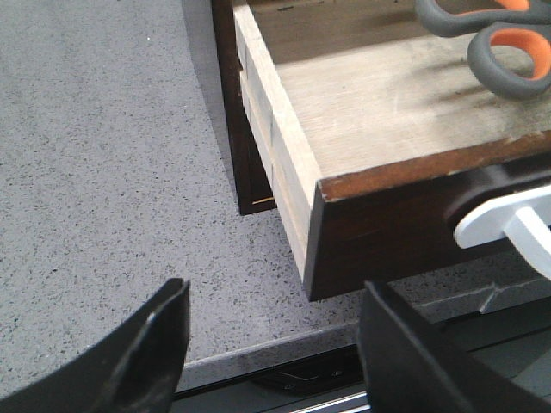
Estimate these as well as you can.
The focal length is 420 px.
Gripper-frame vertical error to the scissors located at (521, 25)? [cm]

up: 7.4

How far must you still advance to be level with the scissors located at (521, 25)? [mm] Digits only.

133

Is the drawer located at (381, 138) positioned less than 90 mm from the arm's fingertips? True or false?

False

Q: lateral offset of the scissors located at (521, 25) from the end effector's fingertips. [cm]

right: 12.6

